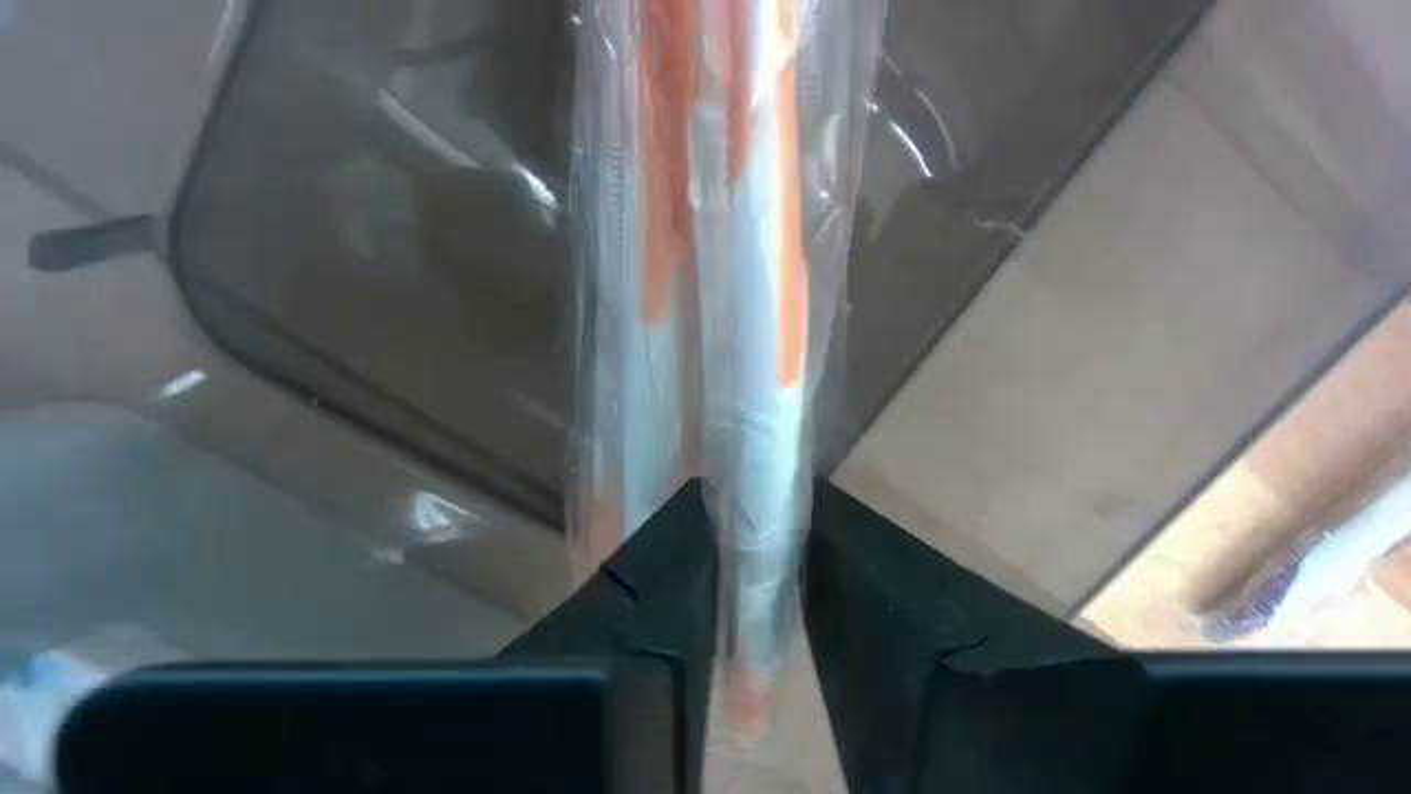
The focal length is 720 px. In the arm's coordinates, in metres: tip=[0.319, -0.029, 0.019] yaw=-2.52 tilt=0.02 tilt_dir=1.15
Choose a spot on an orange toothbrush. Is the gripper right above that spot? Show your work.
Orange toothbrush: at (750, 420)
Spot straight below the gripper: (771, 511)
Error right in the image ≈ -0.003 m
Error up in the image ≈ 0.021 m
Image right, in the arm's axes = (cos(yaw), sin(yaw)) = (cos(-2.52), sin(-2.52)) = (-0.813, -0.582)
Image up, in the arm's axes = (-sin(yaw), cos(yaw)) = (0.582, -0.813)
Move = error right × image right + error up × image up = -0.003 × (-0.813, -0.582) + 0.021 × (0.582, -0.813) = (0.015, -0.015) m
Goal = tip + move = (0.319, -0.029) + (0.015, -0.015) = (0.334, -0.044) m
Distance to move = √(0.015² + (-0.015)²) = 0.021 m
Lined up (within 0.02 m)? 0.021 ≥ 0.02, so no
